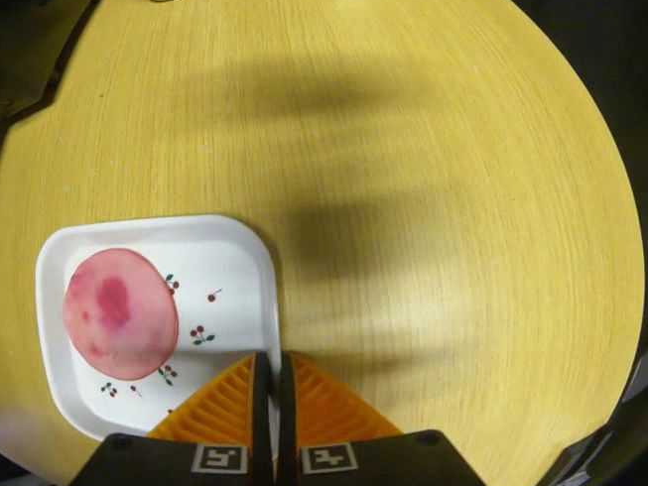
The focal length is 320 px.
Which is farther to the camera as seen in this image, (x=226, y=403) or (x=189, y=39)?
(x=189, y=39)

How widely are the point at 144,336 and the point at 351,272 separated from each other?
0.398 ft

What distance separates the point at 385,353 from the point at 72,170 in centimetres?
24.6

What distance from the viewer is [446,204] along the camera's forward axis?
16.7 centimetres

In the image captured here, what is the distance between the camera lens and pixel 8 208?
0.576 feet

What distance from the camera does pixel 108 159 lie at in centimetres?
17.7

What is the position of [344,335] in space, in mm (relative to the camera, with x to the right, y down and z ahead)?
(12, 54, 159)

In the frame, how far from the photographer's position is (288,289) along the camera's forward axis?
0.536 ft

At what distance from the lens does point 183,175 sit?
0.174 meters

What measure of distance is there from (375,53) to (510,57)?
0.115 m

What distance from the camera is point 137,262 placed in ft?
0.531

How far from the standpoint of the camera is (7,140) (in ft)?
0.611

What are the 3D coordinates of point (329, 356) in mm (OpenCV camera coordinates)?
(5, 67, 158)

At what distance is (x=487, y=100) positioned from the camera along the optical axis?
0.176 meters

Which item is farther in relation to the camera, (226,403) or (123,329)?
(123,329)

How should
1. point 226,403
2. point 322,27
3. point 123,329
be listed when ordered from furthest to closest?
point 322,27
point 123,329
point 226,403

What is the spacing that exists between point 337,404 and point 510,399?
0.126 m
